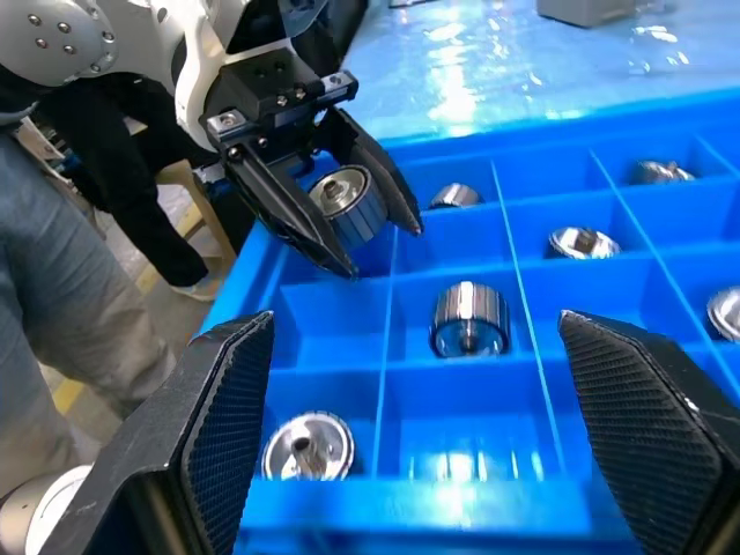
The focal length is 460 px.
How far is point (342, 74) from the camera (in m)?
0.213
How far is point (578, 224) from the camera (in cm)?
22.6
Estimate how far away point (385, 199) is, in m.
0.211
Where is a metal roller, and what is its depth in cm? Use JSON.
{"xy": [471, 324], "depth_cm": 18.3}
